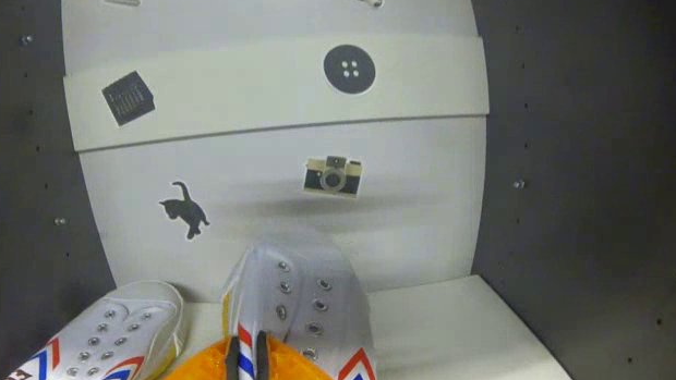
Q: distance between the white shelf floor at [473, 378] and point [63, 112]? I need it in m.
A string stretched from the white shelf floor at [473, 378] to point [63, 112] would measure 0.368 m.
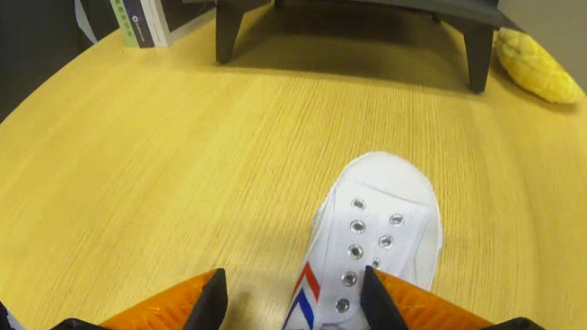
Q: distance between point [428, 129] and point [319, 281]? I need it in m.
A string stretched from point [428, 129] to point [319, 281] would measure 0.190 m.
